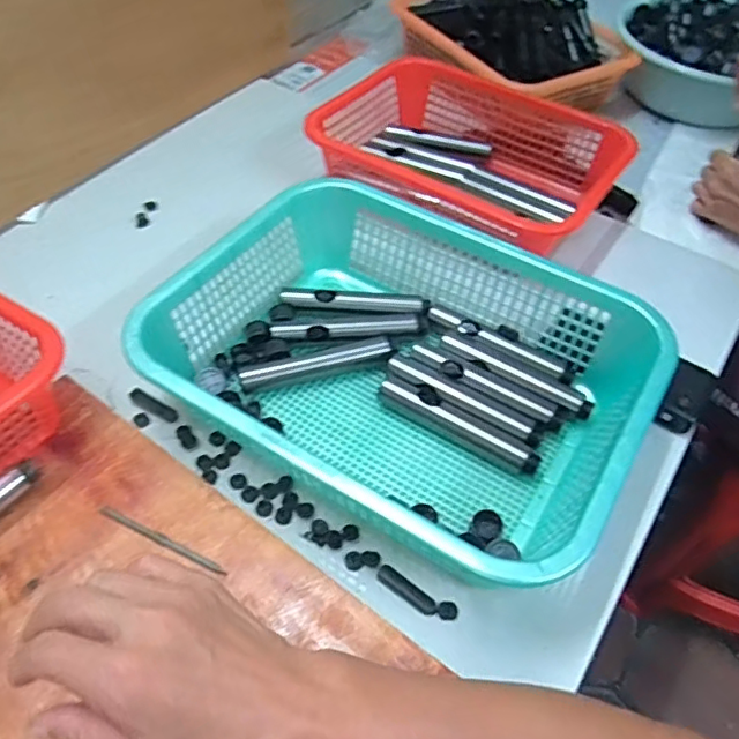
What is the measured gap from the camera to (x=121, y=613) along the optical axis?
0.30 metres

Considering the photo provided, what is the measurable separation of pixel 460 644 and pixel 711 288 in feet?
1.77

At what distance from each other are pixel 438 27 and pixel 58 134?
0.53 meters

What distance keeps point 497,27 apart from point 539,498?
2.302ft

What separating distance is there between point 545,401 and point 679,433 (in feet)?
0.41

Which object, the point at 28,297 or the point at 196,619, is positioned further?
the point at 28,297

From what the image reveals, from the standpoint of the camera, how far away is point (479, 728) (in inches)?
13.05

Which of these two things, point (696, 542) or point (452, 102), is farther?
point (696, 542)

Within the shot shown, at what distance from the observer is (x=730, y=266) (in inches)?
30.06

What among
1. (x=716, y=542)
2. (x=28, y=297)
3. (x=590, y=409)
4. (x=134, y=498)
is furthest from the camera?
(x=716, y=542)

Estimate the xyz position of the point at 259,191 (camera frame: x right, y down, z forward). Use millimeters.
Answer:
(-132, -214, 780)

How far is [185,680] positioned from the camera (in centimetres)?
29.0

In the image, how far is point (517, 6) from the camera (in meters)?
0.92

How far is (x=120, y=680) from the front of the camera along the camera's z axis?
27.8cm

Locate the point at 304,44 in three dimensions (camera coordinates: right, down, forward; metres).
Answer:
(-0.104, -0.518, 1.037)

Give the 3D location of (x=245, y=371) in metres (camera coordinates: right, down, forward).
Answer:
(-0.113, 0.002, 0.590)

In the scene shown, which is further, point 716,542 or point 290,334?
point 716,542

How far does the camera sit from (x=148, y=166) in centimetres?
82.3

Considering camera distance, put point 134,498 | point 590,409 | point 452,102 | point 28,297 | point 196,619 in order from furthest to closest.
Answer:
point 452,102
point 28,297
point 590,409
point 134,498
point 196,619

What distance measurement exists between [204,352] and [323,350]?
0.358ft

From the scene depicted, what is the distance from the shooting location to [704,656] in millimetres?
1100

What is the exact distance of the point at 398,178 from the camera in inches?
27.90

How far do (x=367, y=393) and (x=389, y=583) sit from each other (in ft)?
0.57
